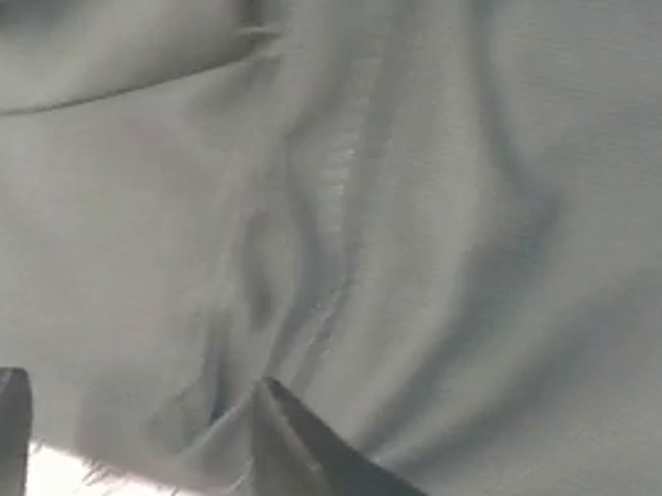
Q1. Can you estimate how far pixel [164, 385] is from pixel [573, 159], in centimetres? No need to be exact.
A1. About 9 cm, straight-line.

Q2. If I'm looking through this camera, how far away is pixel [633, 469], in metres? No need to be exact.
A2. Somewhere near 0.18 m.

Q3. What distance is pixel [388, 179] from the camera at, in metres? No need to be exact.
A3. 0.19 m from the camera.

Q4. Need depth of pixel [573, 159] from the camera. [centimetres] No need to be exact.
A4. About 19 cm from the camera.

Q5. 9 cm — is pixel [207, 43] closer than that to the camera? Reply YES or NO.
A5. NO

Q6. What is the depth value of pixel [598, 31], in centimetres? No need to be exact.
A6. Roughly 19 cm from the viewpoint.

